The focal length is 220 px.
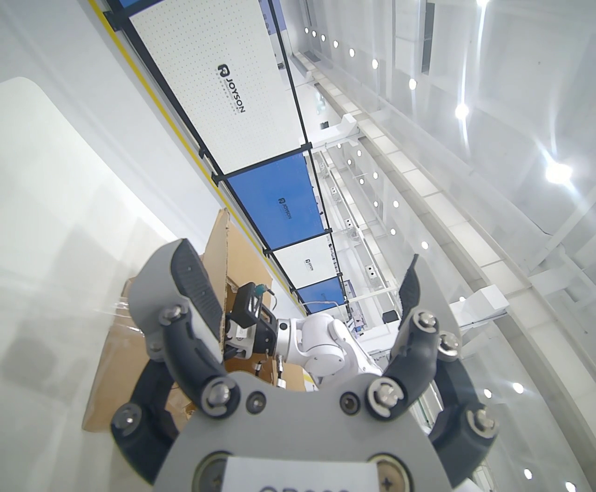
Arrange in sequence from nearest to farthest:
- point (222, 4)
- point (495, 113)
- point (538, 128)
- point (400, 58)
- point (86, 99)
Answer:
point (86, 99)
point (222, 4)
point (538, 128)
point (495, 113)
point (400, 58)

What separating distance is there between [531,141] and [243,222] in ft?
14.749

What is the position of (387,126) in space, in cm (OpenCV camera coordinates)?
(248.2, -352.7, 641.6)

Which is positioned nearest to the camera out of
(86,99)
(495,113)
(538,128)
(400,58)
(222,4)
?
(86,99)

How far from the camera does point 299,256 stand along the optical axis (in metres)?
3.879

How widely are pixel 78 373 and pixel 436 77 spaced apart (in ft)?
20.494

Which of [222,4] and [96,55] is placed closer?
[96,55]

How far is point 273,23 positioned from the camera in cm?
165.9

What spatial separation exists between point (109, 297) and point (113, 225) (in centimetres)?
14.1

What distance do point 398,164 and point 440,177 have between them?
1.152 m

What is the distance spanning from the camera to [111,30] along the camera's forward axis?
1434 mm

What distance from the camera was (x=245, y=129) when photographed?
2.203 meters

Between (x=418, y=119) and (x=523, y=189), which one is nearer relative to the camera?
(x=523, y=189)

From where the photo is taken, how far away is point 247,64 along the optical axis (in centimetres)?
181.7

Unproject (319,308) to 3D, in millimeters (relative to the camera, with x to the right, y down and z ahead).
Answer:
(398, 1479, 5281)

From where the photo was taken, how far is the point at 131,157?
1379 mm

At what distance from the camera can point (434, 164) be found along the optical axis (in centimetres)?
533.6

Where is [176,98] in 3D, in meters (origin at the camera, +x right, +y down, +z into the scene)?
(-1.116, -1.306, 1.890)

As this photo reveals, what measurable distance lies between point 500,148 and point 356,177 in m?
4.463

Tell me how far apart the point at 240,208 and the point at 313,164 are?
3.524ft

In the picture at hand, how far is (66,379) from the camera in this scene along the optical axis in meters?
0.262

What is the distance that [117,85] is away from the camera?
139.8cm

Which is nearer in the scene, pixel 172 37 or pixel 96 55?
pixel 96 55
